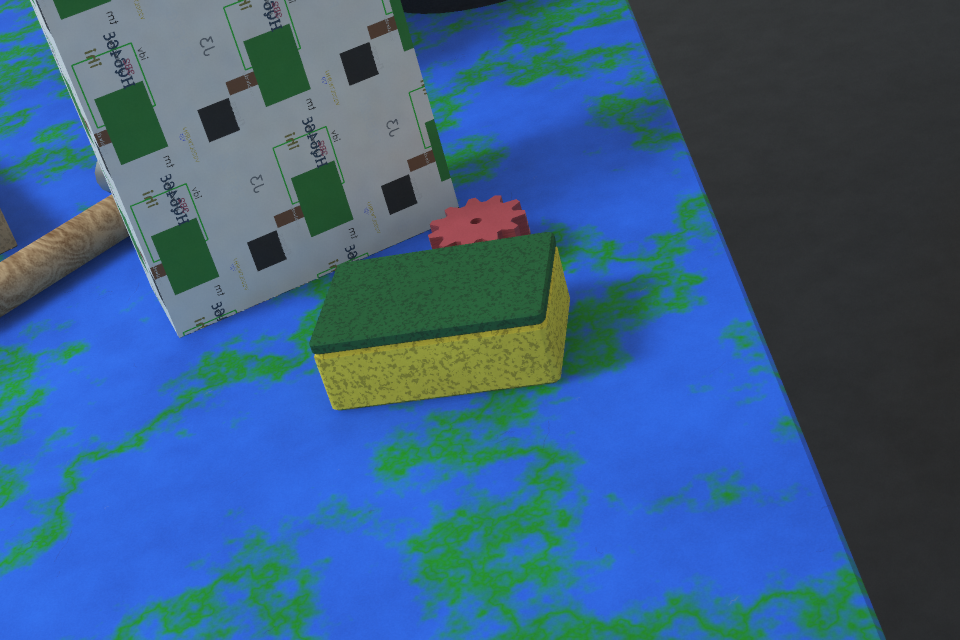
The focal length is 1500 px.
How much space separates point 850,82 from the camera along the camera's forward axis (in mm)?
2443

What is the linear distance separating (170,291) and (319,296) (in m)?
0.071

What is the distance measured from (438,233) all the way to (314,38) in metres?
0.107

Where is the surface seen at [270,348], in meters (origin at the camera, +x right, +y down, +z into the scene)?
(-0.098, 0.013, 0.702)

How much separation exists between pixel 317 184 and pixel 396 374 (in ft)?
0.455

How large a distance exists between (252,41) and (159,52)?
0.140ft

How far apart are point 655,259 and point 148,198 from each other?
0.774 ft

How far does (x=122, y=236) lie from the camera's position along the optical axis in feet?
2.716

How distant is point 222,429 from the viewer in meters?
0.655

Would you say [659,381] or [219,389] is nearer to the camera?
[659,381]

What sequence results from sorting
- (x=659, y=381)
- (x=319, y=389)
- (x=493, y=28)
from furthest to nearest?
1. (x=493, y=28)
2. (x=319, y=389)
3. (x=659, y=381)

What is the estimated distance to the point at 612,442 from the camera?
0.581 m

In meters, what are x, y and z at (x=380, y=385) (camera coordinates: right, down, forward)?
(-0.042, 0.028, 0.632)

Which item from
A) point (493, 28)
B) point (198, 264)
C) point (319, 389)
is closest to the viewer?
point (319, 389)

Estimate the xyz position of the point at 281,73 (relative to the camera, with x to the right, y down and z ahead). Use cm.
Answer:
(-9.2, -11.4, 69.4)

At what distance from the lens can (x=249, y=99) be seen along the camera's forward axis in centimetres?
69.3

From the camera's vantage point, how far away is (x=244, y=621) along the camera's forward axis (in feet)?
1.790

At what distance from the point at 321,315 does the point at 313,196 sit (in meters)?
0.103

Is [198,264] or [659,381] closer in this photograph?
[659,381]

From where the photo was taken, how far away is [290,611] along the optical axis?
21.43 inches

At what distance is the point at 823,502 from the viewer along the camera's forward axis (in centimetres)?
52.5

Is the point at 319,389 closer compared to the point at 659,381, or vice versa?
the point at 659,381

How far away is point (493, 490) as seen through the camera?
57.4cm
